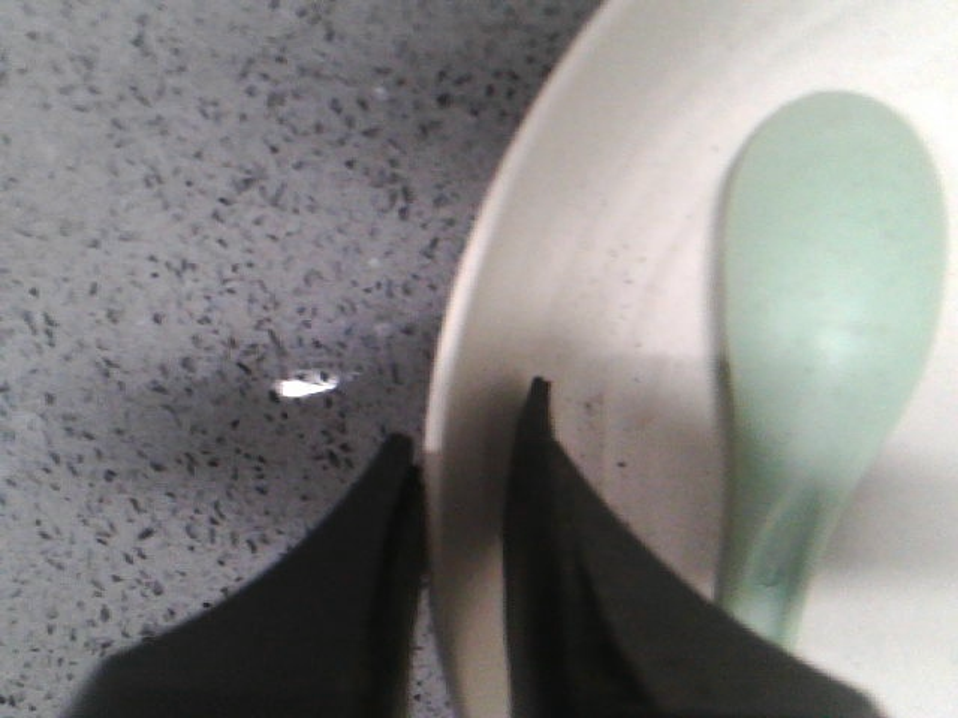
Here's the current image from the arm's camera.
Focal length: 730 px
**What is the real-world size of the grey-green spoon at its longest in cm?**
Roughly 7.8 cm.

